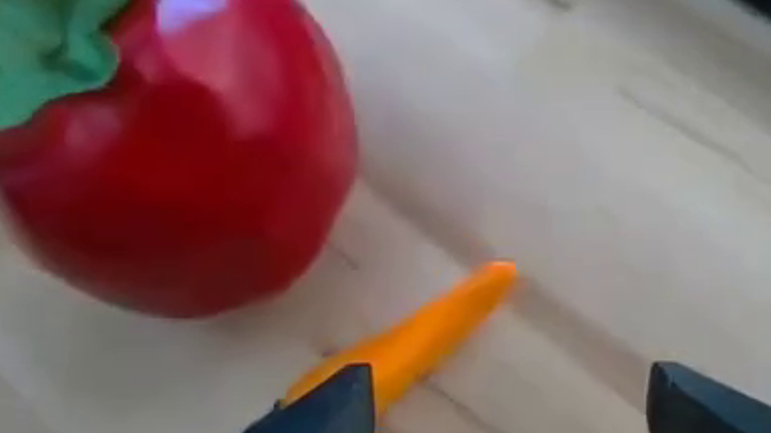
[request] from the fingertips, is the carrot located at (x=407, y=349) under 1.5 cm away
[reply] no
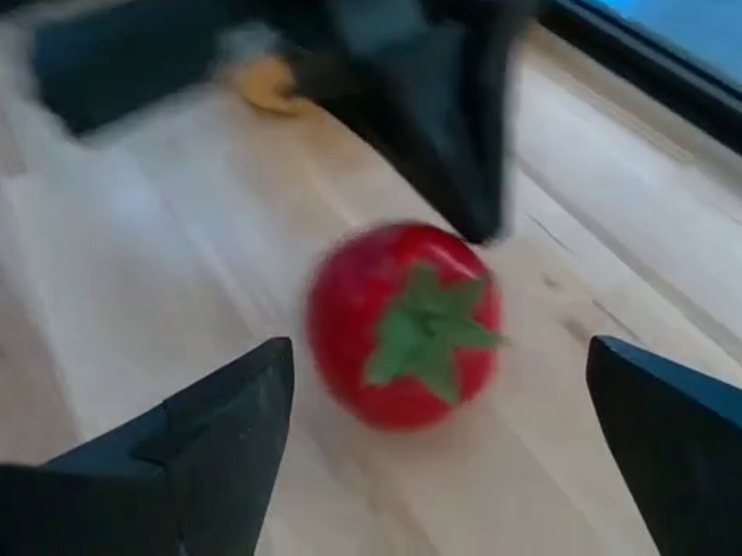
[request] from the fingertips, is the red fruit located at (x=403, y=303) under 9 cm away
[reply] yes
